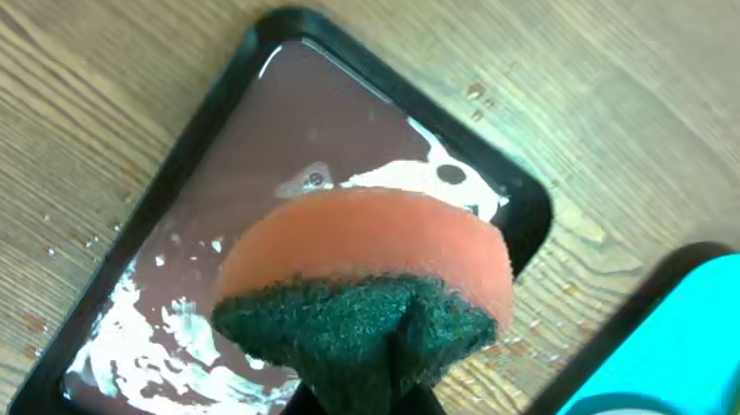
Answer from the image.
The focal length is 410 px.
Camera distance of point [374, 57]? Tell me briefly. Point [374, 57] sits about 22.6 cm away.
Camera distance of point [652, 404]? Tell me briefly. Point [652, 404] sits about 30.5 cm away.
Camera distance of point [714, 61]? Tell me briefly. Point [714, 61] sits about 26.4 cm away.
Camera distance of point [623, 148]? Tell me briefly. Point [623, 148] sits about 26.6 cm away.
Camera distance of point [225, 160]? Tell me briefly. Point [225, 160] sits about 22.7 cm away.
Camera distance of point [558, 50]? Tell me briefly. Point [558, 50] sits about 24.8 cm away.
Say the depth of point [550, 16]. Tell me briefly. Roughly 24.3 cm from the viewpoint.
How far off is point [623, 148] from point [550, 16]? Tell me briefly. Roughly 9.8 cm in a straight line.
